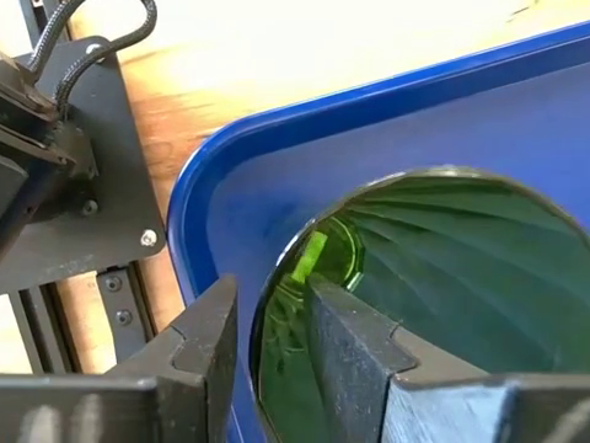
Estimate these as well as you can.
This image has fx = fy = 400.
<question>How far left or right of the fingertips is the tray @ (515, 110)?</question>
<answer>Something like 16.6 centimeters right.</answer>
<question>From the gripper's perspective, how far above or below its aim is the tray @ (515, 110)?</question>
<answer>Approximately 3.8 centimeters up.</answer>
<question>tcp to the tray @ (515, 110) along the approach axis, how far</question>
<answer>That'd be 16.5 centimeters.</answer>
